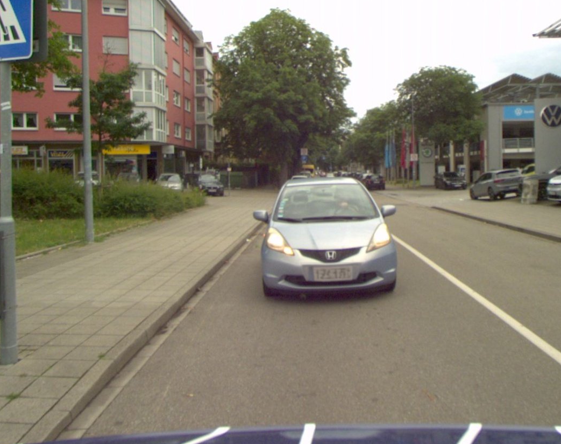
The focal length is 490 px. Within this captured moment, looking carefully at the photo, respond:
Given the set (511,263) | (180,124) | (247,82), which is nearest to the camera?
(511,263)

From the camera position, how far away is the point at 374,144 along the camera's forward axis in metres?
70.2

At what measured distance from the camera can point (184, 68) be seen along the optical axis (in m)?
46.2

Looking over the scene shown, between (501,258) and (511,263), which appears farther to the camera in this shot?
(501,258)

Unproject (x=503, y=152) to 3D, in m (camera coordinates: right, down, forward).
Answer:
(20.14, -6.23, 42.33)

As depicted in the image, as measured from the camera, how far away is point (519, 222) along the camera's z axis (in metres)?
14.9

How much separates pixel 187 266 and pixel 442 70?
39090 millimetres

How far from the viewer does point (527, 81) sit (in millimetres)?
42690

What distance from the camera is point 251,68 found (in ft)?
132

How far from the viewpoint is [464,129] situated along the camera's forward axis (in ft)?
126

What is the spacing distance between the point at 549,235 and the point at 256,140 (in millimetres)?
39102

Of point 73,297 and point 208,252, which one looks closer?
point 73,297

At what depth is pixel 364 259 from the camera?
6.06 meters

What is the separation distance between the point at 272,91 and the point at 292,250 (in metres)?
33.4

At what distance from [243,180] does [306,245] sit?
37.4 metres

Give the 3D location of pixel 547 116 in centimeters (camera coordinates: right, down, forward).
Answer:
(1266, -498, 2200)

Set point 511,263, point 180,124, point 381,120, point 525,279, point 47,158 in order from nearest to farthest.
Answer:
point 525,279 < point 511,263 < point 47,158 < point 180,124 < point 381,120

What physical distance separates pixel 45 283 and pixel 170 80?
37.1 metres

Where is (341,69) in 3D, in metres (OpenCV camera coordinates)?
(5.82, -14.30, 44.40)

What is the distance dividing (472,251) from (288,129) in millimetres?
30071

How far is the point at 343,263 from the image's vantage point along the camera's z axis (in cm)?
565

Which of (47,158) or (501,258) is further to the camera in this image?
(47,158)

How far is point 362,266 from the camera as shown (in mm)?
5962
